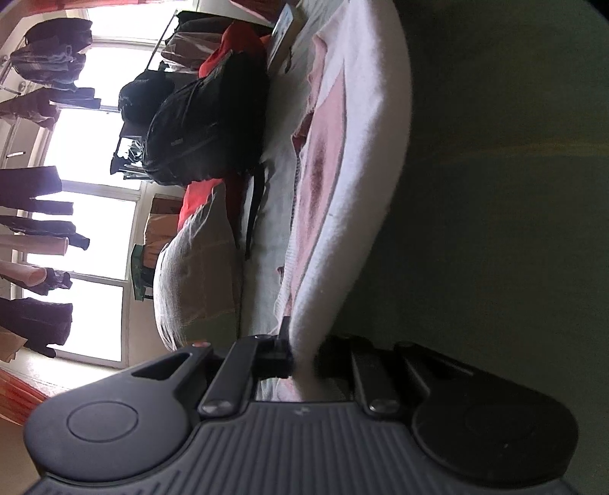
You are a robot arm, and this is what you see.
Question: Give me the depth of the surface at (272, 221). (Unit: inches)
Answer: ~19.1 inches

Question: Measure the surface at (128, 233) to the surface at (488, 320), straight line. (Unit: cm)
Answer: ~262.0 centimeters

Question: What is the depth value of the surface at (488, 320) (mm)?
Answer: ~124 millimeters

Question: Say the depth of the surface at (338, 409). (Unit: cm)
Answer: ~6.1 centimeters

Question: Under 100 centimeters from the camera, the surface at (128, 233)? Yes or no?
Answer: No

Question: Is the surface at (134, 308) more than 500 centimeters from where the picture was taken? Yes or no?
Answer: No

